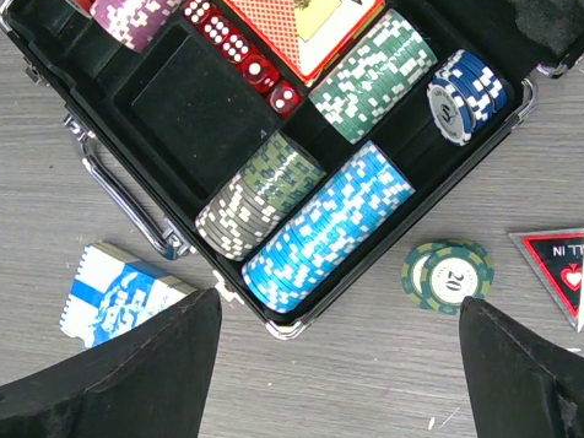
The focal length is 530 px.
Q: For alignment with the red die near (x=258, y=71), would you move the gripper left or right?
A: left
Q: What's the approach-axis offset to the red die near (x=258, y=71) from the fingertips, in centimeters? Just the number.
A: 20.5
